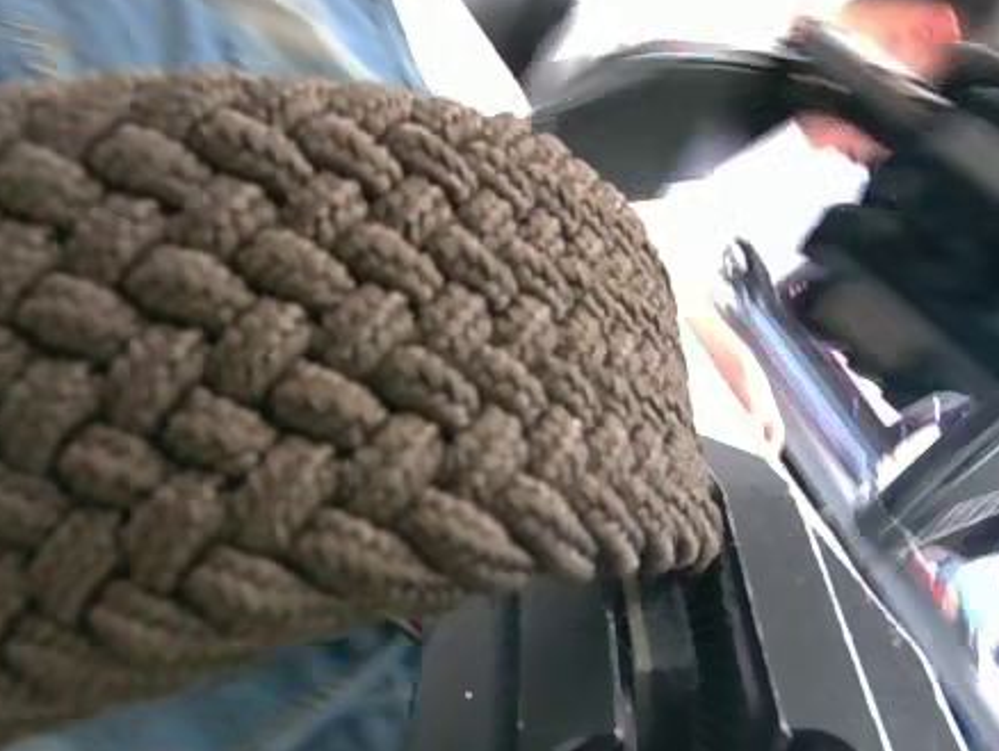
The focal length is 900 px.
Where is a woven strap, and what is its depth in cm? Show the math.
Location: (169, 359)
Opposite edges: (159, 75), (276, 645)
Apparent size = sqrt((276 - 159)^2 + (645 - 75)^2) = 582 px
Physical size: about 3.8 cm
Distance from the camera = focal length * physical size / apparent size = 900 * 3.8 / 582 = 5.9 cm
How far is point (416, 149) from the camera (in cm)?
6.0
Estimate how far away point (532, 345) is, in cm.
6.0
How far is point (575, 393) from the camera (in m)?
0.061
